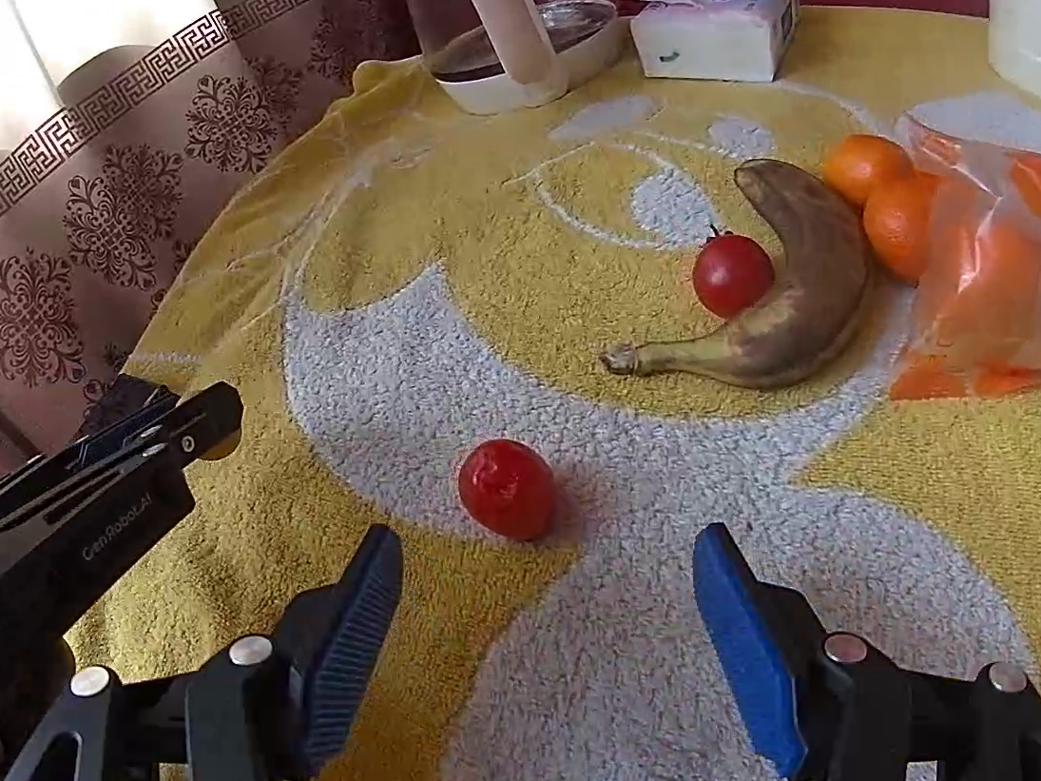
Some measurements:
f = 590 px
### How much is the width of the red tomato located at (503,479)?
Roughly 0.029 m

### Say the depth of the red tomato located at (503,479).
Roughly 0.159 m

